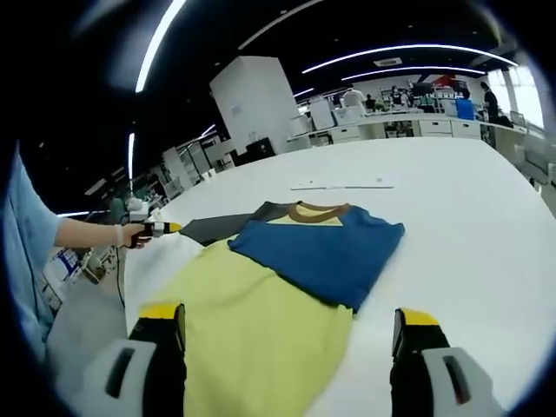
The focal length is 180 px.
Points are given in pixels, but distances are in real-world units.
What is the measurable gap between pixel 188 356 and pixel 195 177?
6.210m

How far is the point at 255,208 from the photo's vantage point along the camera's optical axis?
0.504 m

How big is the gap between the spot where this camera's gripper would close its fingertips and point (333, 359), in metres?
0.072

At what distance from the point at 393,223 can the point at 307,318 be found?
195 mm

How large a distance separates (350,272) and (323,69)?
6.388 metres

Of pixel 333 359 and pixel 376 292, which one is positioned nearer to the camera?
pixel 333 359

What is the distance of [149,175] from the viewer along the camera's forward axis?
14.641ft

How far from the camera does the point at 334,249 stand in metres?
0.250

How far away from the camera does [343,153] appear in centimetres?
74.0

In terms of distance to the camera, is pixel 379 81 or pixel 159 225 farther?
pixel 379 81

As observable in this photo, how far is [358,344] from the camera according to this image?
132 millimetres

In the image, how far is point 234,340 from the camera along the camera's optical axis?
17.4 centimetres

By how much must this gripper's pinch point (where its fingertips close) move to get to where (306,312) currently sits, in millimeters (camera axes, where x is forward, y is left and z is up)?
(55, -9, -43)

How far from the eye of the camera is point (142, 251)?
0.587 meters

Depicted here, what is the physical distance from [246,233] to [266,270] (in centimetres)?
14.1

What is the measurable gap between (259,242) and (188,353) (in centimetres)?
22.7

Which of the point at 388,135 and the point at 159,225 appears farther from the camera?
the point at 388,135

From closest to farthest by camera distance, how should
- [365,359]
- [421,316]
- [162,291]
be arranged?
[421,316] → [365,359] → [162,291]

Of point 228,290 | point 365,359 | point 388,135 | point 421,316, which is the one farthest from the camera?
point 388,135

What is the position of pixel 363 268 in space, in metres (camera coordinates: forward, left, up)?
(0.201, -0.091, -0.055)

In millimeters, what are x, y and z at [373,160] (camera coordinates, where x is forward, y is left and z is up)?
(545, -289, 209)

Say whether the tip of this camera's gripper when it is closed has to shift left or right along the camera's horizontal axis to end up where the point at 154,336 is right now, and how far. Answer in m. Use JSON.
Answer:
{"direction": "left", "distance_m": 0.073}

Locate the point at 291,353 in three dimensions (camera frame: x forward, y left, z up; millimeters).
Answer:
(144, -4, -126)

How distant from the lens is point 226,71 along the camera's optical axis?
2.386m

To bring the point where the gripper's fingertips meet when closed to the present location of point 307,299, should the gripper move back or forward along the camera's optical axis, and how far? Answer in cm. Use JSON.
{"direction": "forward", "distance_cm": 6.9}

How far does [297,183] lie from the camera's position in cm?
56.9

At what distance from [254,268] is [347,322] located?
0.169m
